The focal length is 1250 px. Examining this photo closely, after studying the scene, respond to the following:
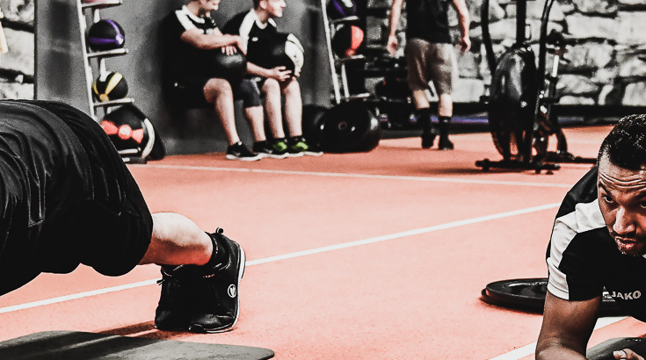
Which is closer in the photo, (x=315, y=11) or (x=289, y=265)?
(x=289, y=265)

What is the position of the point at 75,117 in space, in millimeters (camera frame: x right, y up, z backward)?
(-580, 147, -2929)

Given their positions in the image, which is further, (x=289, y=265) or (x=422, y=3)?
(x=422, y=3)

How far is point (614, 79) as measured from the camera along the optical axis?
14.8 metres

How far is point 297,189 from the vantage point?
7.35 metres

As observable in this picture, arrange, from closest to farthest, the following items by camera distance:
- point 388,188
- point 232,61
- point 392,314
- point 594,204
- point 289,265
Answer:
point 594,204
point 392,314
point 289,265
point 388,188
point 232,61

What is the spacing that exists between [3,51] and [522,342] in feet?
18.9

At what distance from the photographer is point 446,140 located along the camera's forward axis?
1072cm

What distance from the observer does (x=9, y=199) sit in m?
2.46

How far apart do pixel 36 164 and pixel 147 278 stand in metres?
1.84

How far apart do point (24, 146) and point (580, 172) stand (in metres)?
6.39

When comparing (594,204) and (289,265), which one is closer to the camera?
(594,204)

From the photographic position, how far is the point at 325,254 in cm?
493

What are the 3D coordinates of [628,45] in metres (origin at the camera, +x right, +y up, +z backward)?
(3.54, 1.56, -14.63)

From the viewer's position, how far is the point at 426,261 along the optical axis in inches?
188

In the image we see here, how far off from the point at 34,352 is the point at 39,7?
5.83 metres

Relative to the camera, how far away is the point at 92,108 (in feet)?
29.5

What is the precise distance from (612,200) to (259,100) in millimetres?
7611

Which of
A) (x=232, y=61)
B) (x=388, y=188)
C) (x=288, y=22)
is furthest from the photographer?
(x=288, y=22)

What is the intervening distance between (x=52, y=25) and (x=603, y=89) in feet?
26.2

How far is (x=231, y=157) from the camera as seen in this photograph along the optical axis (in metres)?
9.59

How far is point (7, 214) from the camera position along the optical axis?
245cm

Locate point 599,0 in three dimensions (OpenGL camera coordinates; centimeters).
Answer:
(323, 210, -1476)
